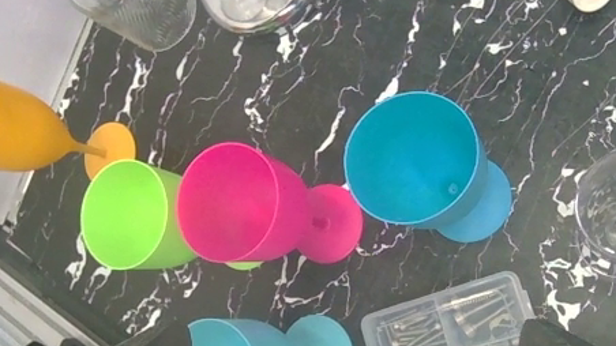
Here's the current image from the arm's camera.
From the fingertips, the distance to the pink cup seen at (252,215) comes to 35.1 cm.
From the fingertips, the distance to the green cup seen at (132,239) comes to 37.2 cm.
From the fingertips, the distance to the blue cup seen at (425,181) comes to 32.5 cm.
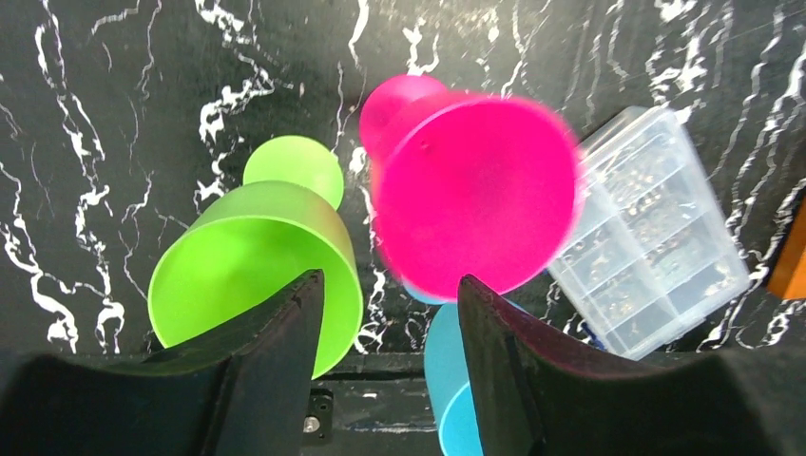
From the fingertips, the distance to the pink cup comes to 8.8 cm.
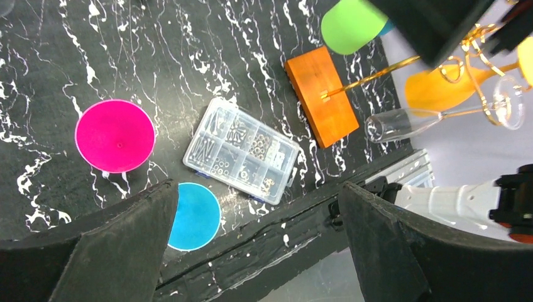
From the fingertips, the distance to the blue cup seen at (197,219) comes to 24.8 cm.
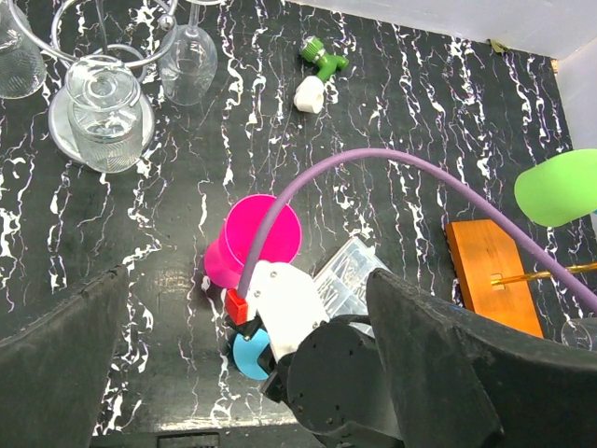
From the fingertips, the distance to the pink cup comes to 25.8 cm.
